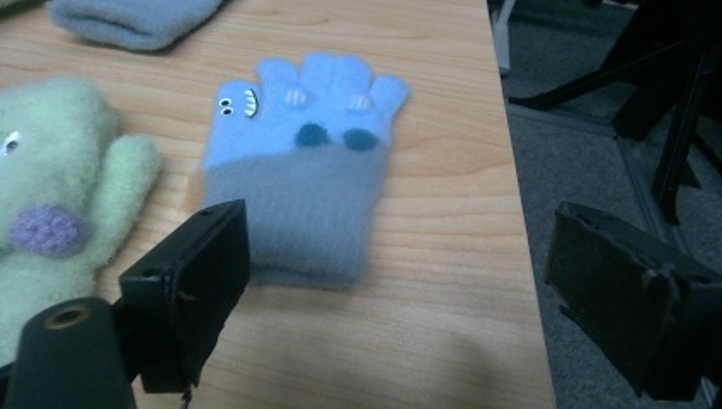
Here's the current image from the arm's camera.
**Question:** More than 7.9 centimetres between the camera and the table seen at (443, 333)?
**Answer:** yes

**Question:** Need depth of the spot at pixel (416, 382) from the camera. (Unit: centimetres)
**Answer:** 11

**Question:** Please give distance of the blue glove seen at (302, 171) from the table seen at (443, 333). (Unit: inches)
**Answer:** 3

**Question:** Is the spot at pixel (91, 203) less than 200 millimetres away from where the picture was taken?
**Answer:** yes

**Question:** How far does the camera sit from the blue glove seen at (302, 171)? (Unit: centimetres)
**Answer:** 13

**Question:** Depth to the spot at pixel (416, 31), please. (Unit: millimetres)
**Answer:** 237

